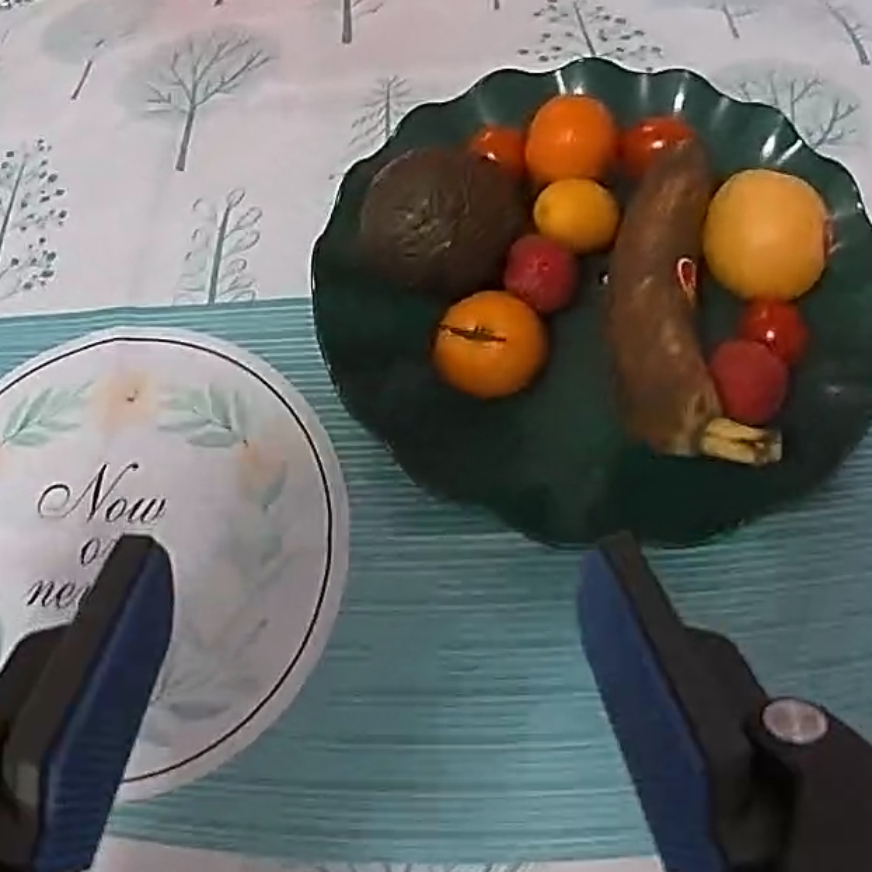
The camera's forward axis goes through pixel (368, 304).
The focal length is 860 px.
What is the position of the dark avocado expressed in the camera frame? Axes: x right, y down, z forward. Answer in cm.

2.6, -4.2, 31.3

